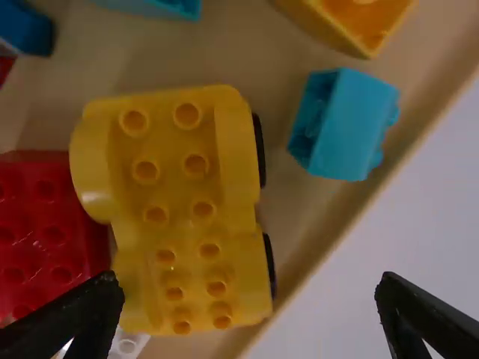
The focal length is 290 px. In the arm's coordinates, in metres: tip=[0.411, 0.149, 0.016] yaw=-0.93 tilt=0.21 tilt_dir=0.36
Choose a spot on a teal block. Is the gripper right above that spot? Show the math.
Teal block: at (348, 123)
Where the gripper would land: (245, 274)
Gap right in the picture: about 0.031 m
Gap up in the picture: about 0.052 m
Picture right, in the arm's axes = (cos(yaw), sin(yaw)) = (cos(-0.93), sin(-0.93)) = (0.598, -0.802)
Picture up, in the arm's axes = (-sin(yaw), cos(yaw)) = (0.802, 0.598)
Move = gap right * picture right + gap up * picture up = 0.031 * (0.598, -0.802) + 0.052 * (0.802, 0.598) = (0.060, 0.006) m
New position = tip + move = (0.411, 0.149) + (0.060, 0.006) = (0.471, 0.155) m
Distance to move = sqrt(0.060^2 + 0.006^2) = 0.060 m
Lined up (within 0.02 m)? 0.060 >= 0.02, so no
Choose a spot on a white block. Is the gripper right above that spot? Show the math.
White block: at (129, 345)
Where the gripper would land: (245, 274)
Gap right in the picture: about -0.054 m
Gap up in the picture: about -0.051 m
Picture right, in the arm's axes = (cos(yaw), sin(yaw)) = (cos(-0.93), sin(-0.93)) = (0.598, -0.802)
Picture up, in the arm's axes = (-sin(yaw), cos(yaw)) = (0.802, 0.598)
Move = gap right * picture right + gap up * picture up = -0.054 * (0.598, -0.802) + (-0.051) * (0.802, 0.598) = (-0.073, 0.013) m
New position = tip + move = (0.411, 0.149) + (-0.073, 0.013) = (0.338, 0.162) m
Distance to move = sqrt((-0.073)^2 + 0.013^2) = 0.074 m
Lined up (within 0.02 m)? 0.074 >= 0.02, so no
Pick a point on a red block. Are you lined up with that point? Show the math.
Red block: at (45, 224)
Where the gripper would land: (245, 274)
Gap right in the picture: about -0.070 m
Gap up in the picture: about 0.018 m
Picture right, in the arm's axes = (cos(yaw), sin(yaw)) = (cos(-0.93), sin(-0.93)) = (0.598, -0.802)
Picture up, in the arm's axes = (-sin(yaw), cos(yaw)) = (0.802, 0.598)
Move = gap right * picture right + gap up * picture up = -0.070 * (0.598, -0.802) + 0.018 * (0.802, 0.598) = (-0.027, 0.067) m
New position = tip + move = (0.411, 0.149) + (-0.027, 0.067) = (0.384, 0.216) m
Distance to move = sqrt((-0.027)^2 + 0.067^2) = 0.072 m
Lined up (within 0.02 m)? 0.072 >= 0.02, so no
